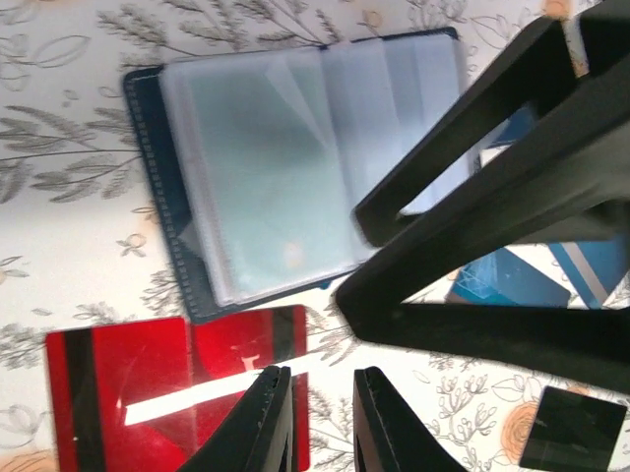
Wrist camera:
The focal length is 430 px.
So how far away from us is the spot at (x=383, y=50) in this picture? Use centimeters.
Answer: 19.9 cm.
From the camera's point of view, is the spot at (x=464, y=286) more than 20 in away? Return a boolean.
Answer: False
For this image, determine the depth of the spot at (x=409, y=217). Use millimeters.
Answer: 138 mm.
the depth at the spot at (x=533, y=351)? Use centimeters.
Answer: 8.9 cm.
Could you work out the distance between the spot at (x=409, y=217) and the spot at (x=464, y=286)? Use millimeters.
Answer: 111 mm.
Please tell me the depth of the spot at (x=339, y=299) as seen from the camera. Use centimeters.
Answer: 10.3 cm.
